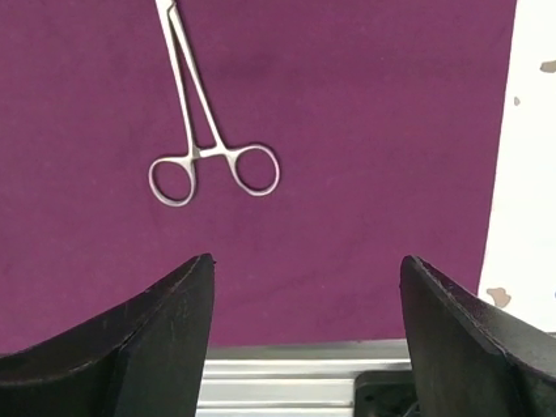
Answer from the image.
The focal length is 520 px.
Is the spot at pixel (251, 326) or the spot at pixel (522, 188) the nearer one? The spot at pixel (522, 188)
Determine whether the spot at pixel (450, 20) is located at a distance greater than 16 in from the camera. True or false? False
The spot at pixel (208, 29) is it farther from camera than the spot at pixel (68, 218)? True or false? False
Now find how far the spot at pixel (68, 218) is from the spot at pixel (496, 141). Around 9.0 in
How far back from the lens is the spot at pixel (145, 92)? Around 9.7 in
